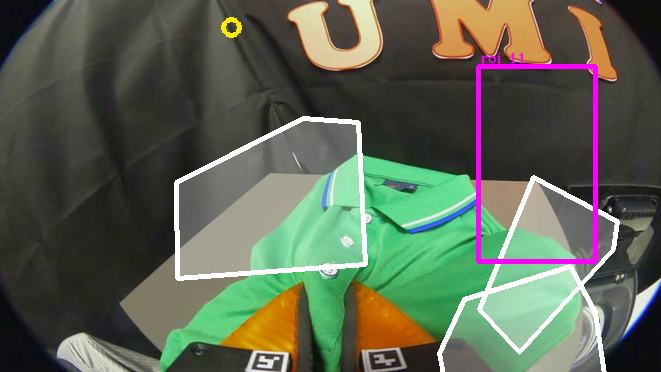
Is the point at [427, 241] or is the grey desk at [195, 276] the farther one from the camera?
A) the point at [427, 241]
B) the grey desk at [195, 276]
B
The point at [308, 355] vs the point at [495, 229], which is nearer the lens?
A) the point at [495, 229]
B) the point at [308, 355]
B
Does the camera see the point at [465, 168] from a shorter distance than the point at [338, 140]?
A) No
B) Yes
B
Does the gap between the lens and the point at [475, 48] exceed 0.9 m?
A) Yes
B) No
B
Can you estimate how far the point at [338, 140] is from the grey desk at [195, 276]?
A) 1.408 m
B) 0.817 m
B
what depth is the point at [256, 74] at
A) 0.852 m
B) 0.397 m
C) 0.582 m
A
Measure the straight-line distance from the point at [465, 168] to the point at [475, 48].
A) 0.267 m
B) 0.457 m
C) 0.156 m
B
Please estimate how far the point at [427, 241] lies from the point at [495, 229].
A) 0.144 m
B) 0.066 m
B
